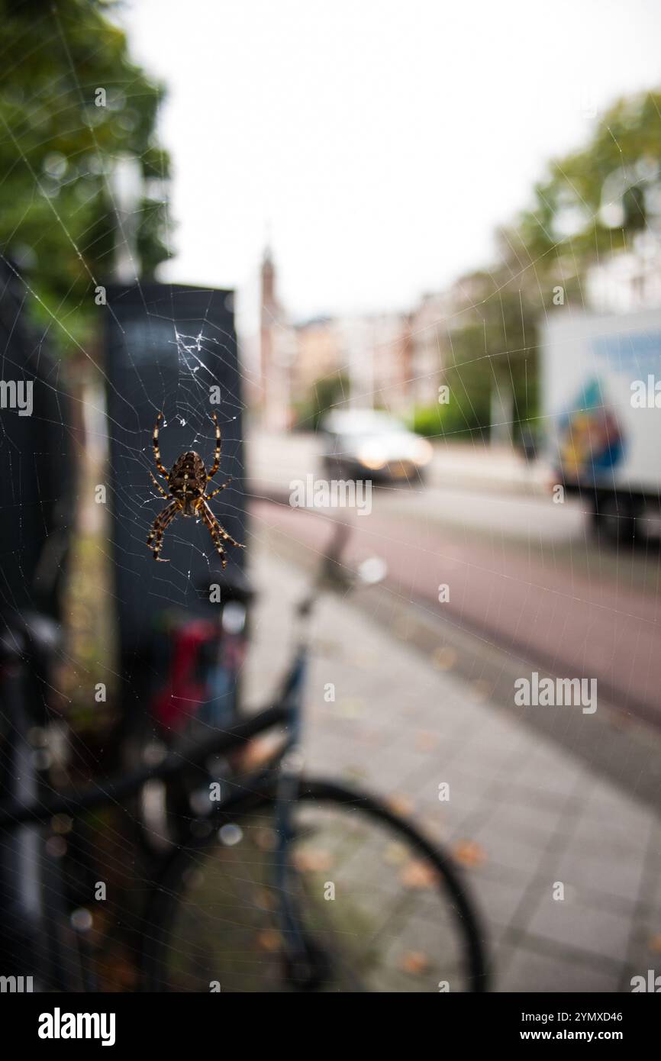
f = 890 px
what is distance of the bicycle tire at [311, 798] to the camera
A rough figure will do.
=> 1.7 m
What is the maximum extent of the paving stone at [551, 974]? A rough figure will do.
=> 0.3 m
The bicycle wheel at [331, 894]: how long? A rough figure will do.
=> 0.7 m
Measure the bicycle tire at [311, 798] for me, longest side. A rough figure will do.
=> 0.6 m
